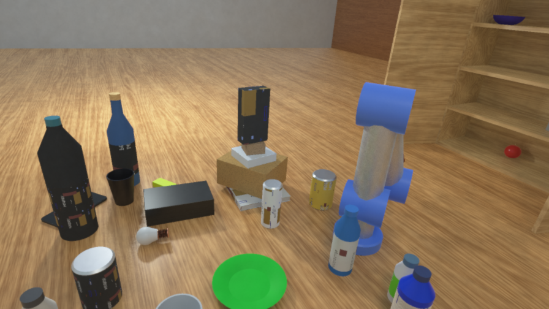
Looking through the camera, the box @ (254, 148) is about one hundred centimetres away.
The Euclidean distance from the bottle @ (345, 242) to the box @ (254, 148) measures forty-two centimetres.
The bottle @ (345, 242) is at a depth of seventy-one centimetres.
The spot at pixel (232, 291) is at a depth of sixty-nine centimetres.
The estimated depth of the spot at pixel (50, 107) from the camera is one hundred sixty-nine centimetres.
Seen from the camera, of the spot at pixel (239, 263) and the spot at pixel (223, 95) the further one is the spot at pixel (223, 95).
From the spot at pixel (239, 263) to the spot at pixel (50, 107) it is one hundred fifty-two centimetres.
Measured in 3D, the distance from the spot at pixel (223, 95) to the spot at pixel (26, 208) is one hundred thirty-seven centimetres.
